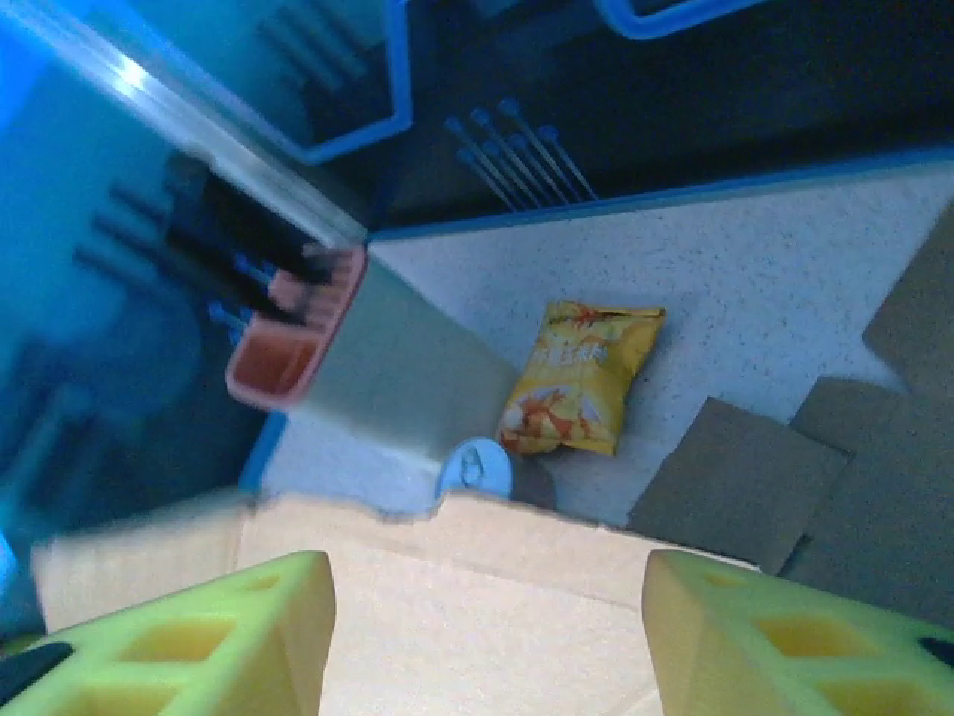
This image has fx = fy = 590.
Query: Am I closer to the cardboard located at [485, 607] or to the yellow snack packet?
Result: The cardboard
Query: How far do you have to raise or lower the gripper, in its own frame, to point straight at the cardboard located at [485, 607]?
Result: 63 mm down
